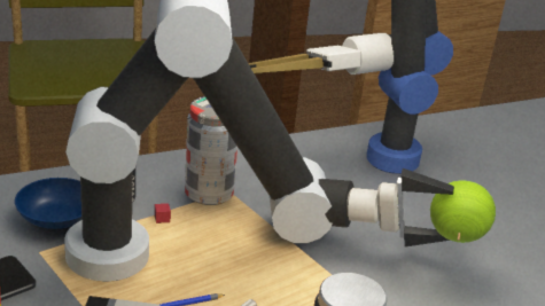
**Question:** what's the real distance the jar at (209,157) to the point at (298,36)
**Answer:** Straight line: 1111 millimeters.

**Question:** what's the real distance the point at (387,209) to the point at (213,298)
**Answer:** Straight line: 259 millimeters.

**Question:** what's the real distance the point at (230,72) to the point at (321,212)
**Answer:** Straight line: 261 millimeters.

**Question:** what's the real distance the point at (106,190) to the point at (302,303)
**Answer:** Straight line: 285 millimeters.

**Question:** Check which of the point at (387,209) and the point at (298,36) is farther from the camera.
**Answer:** Probably the point at (298,36).

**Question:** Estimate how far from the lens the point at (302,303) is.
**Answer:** The camera is 1058 millimeters from the point at (302,303).

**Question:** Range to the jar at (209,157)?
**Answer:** It's 1185 millimeters away.

